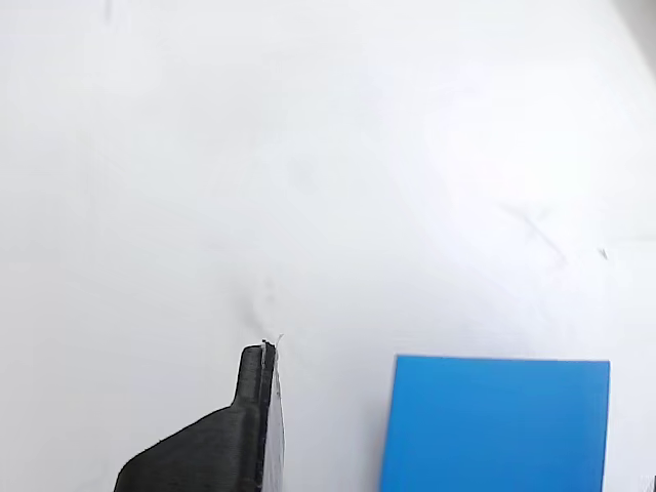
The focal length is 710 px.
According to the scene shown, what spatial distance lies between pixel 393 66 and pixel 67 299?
15.5 centimetres

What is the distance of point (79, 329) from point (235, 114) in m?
0.104

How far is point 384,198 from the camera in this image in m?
0.247

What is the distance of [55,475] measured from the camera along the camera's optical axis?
22.2cm

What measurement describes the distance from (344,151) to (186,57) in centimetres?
8.7

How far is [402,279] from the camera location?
0.234 meters

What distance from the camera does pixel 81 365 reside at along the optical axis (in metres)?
0.239

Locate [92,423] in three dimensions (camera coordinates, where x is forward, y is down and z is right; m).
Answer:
(0.229, 0.062, -0.091)

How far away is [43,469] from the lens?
0.731 feet

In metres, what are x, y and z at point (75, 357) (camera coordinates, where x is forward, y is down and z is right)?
(0.240, 0.040, -0.100)

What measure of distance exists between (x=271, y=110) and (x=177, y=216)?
0.180 feet

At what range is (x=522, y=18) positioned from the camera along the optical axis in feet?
0.867

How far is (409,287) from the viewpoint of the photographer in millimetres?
232

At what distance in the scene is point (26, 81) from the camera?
0.980ft
